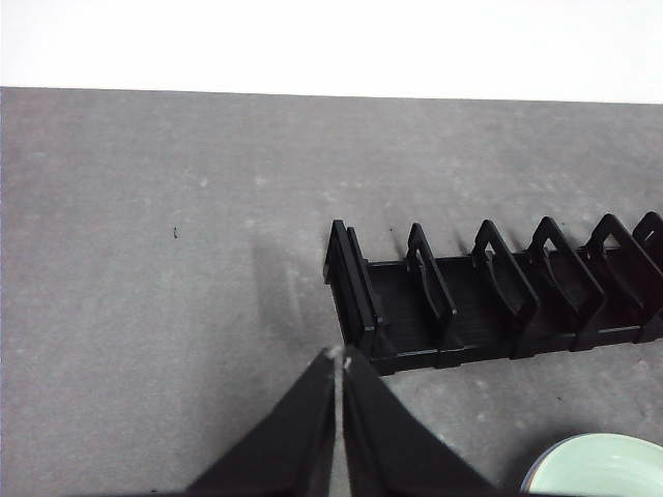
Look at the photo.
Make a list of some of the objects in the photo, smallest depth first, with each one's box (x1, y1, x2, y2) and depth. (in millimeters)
1. light green plate: [522, 434, 663, 497]; 372 mm
2. black dish rack: [324, 212, 663, 375]; 464 mm

